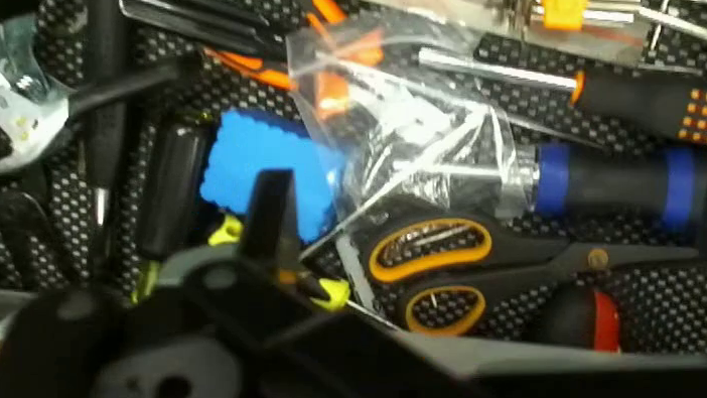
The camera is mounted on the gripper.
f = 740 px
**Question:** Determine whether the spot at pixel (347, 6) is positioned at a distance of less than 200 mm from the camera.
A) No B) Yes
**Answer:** A

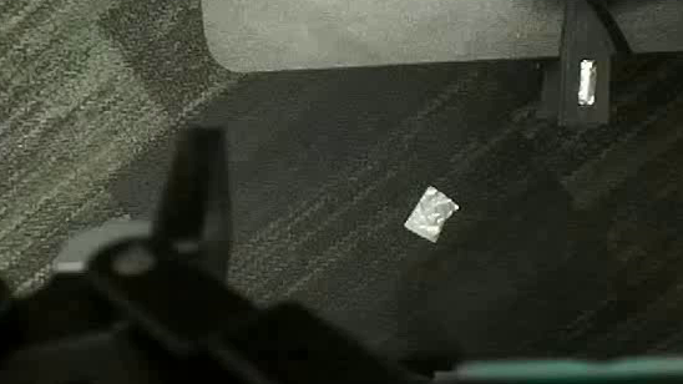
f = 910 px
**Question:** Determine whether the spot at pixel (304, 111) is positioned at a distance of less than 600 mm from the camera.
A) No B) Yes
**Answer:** A

